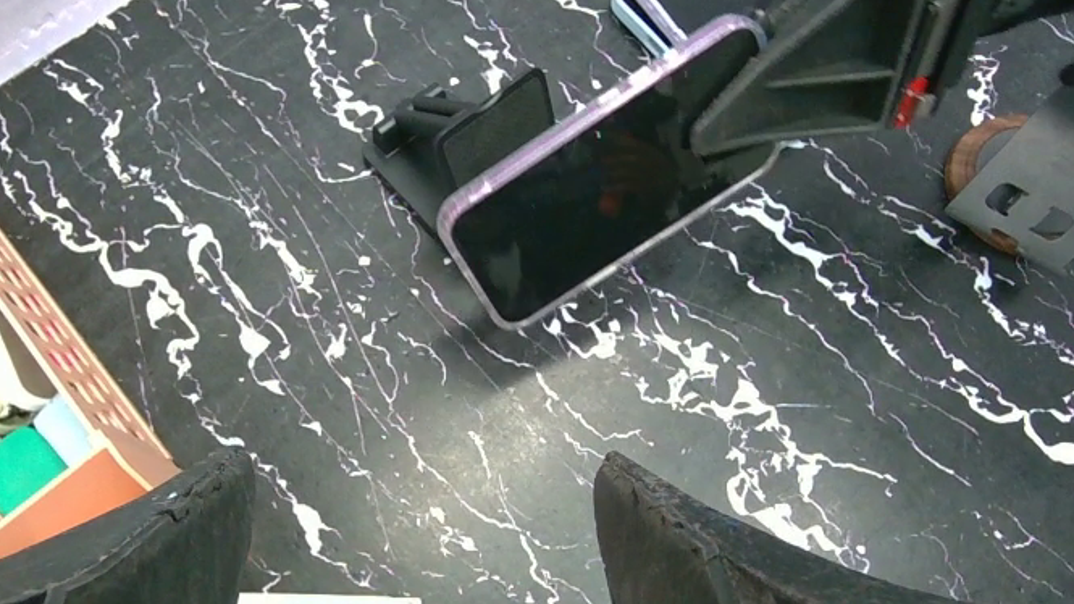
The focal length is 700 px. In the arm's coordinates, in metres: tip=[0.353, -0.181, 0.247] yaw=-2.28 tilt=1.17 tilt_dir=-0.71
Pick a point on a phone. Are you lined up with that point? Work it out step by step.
Phone: pixel (601, 189)
Where the gripper would land if it went straight down: (430, 543)
Offset right in the image ≈ 0.073 m
Offset up in the image ≈ 0.136 m
Image right, in the arm's axes = (cos(yaw), sin(yaw)) = (cos(-2.28), sin(-2.28)) = (-0.651, -0.759)
Image up, in the arm's axes = (-sin(yaw), cos(yaw)) = (0.759, -0.651)
Move = offset right * image right + offset up * image up = 0.073 * (-0.651, -0.759) + 0.136 * (0.759, -0.651) = (0.056, -0.144) m
Target = tip + move = (0.353, -0.181) + (0.056, -0.144) = (0.409, -0.325) m
Length of the move = sqrt(0.056^2 + (-0.144)^2) = 0.155 m
Lined up (within 0.02 m)? 0.155 >= 0.02, so no
